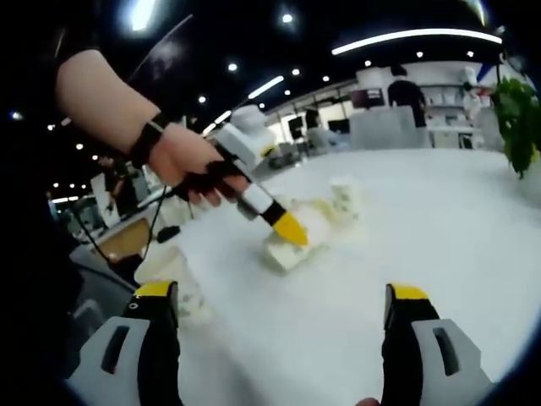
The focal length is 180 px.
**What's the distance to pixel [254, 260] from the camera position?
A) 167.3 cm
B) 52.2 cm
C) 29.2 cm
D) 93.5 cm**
C) 29.2 cm

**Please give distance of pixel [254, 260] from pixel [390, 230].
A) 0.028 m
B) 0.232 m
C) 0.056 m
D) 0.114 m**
B) 0.232 m

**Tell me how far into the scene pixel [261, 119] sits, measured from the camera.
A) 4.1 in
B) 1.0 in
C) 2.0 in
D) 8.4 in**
D) 8.4 in

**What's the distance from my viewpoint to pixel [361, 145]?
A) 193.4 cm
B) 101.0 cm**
B) 101.0 cm

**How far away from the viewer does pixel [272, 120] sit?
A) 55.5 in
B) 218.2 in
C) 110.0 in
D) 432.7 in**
B) 218.2 in

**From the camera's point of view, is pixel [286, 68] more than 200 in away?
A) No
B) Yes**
A) No

